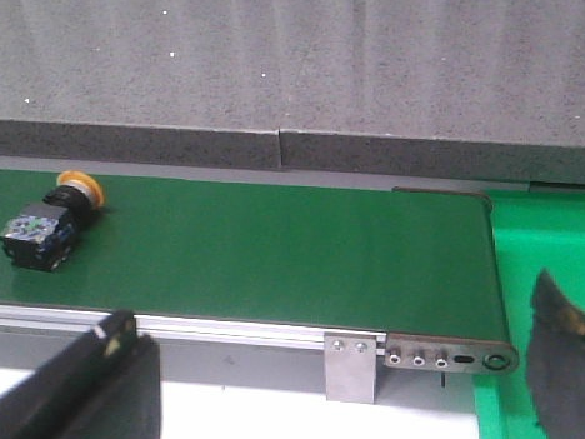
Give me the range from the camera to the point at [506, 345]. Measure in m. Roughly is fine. around 0.38 m
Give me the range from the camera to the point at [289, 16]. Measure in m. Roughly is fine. around 0.76 m
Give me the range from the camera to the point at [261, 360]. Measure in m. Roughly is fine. around 0.46 m
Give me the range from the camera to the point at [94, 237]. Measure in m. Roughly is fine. around 0.47 m
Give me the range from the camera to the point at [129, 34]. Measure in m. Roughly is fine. around 0.72 m
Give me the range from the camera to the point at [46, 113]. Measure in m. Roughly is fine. around 0.58 m
